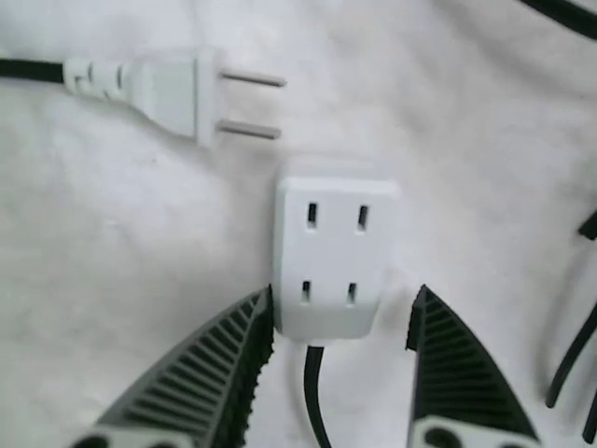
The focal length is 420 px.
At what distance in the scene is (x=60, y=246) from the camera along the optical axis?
0.129 m

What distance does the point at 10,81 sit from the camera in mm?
111

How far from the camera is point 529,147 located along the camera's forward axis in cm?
11.4

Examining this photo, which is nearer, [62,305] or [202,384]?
[202,384]

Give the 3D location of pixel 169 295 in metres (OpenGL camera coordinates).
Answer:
(-0.042, -0.023, -0.135)

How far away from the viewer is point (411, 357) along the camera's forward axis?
14.3 cm

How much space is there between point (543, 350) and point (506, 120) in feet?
0.260

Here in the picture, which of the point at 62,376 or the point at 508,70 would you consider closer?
the point at 508,70

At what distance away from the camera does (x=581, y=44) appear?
10.4 cm

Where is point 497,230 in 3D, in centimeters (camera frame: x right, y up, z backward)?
(5.8, -0.2, -12.4)

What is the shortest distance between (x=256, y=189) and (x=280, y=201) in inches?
0.90

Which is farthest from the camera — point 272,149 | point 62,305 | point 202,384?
point 62,305

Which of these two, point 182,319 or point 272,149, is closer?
point 272,149

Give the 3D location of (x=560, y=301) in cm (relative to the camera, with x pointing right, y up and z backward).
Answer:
(8.2, -2.4, -13.3)

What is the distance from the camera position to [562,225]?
4.83 inches

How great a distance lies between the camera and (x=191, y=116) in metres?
0.102

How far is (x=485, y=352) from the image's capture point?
95 mm

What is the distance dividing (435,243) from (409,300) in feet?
0.068

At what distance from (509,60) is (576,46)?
17 millimetres

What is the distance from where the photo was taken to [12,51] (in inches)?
4.25

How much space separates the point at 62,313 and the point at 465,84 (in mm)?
140

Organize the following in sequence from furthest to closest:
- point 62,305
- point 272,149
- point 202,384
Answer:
point 62,305 > point 272,149 > point 202,384

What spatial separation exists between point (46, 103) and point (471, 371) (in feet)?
0.407
